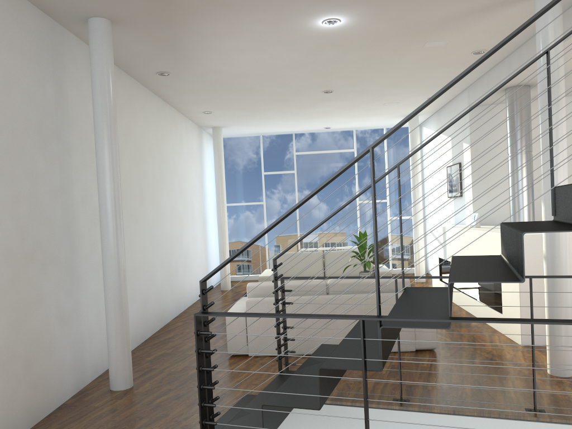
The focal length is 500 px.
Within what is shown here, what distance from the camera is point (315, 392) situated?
2.11 meters

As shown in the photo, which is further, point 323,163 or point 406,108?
point 323,163

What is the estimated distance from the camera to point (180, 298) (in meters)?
5.77

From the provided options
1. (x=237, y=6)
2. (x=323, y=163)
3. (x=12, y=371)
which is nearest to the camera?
(x=12, y=371)

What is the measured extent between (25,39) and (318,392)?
252cm

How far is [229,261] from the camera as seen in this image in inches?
80.8

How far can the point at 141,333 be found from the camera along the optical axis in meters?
4.44

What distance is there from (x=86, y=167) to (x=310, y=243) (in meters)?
5.15

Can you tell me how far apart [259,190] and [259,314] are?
642 centimetres

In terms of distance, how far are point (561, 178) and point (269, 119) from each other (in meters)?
4.48

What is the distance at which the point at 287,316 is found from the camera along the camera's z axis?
188 centimetres

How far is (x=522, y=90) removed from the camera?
470cm

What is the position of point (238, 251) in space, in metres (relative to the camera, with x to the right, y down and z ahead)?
(-0.19, 0.10, 2.01)

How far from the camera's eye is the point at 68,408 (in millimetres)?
2955

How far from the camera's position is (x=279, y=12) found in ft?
10.5

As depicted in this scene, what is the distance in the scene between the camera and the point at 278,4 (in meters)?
3.09

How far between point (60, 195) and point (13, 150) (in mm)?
523

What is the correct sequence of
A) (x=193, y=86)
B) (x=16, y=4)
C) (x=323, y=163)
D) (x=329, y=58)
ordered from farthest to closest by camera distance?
(x=323, y=163) > (x=193, y=86) > (x=329, y=58) > (x=16, y=4)

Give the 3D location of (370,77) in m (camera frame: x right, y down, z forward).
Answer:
(0.84, -1.49, 4.95)

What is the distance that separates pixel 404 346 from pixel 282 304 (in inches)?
49.6

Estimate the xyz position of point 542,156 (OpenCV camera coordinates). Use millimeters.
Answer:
(1598, -441, 3083)

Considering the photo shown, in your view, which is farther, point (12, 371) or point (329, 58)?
point (329, 58)

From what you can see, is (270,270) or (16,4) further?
(270,270)
